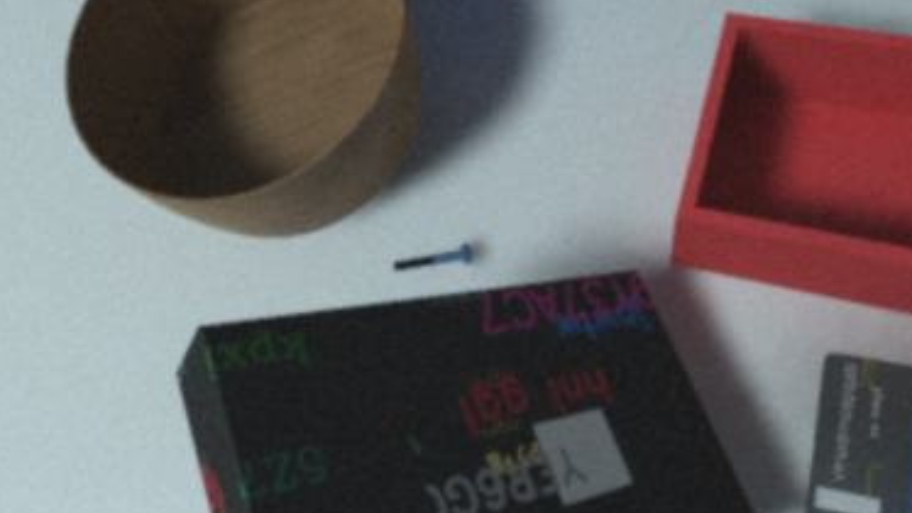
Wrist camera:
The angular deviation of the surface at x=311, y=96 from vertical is 90 deg.
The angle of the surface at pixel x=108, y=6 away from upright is 3 deg.
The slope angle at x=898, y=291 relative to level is 90 deg.
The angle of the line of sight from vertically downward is 23 deg.
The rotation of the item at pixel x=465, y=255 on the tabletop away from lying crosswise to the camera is 6 deg.
